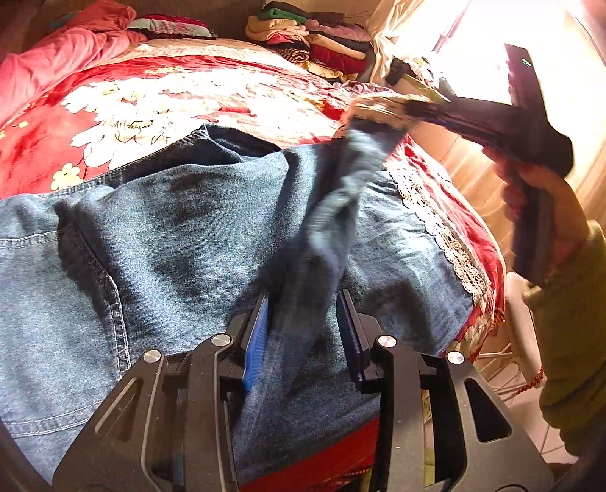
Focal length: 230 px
(1) the bed at (159, 95) or the point at (153, 194) nearer to camera
Options: the bed at (159, 95) | the point at (153, 194)
Solution: the point at (153, 194)
(2) With the point at (145, 282) as zero, what's the depth of the point at (312, 263)?
Options: 3.6 cm | 1.0 cm | 7.0 cm | 1.9 cm
Solution: 3.6 cm
(3) Estimate how far from the lens the jeans at (182, 235) is.
Options: 10.5 cm | 17.5 cm
Solution: 10.5 cm
